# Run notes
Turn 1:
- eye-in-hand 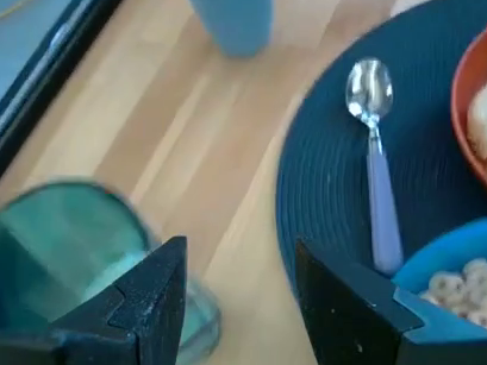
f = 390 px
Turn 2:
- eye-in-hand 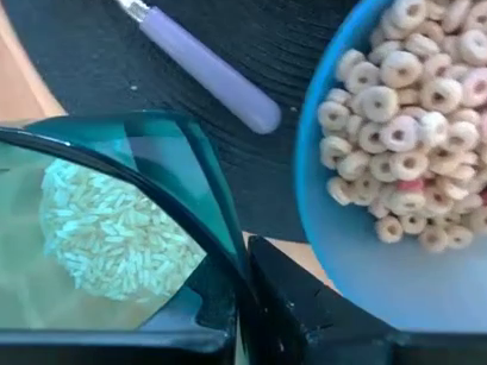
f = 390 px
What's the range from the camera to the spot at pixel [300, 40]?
It's 192 mm away.

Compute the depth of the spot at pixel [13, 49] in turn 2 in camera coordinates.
Roughly 195 mm from the viewpoint.

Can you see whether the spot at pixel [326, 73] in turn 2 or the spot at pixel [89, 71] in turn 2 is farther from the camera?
The spot at pixel [89, 71] in turn 2 is the more distant one.

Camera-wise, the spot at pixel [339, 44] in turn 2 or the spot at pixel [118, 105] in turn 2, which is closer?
That's the spot at pixel [339, 44] in turn 2.

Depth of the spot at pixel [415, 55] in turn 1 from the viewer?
327 mm, roughly.

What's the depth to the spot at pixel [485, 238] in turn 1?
213 mm or so.

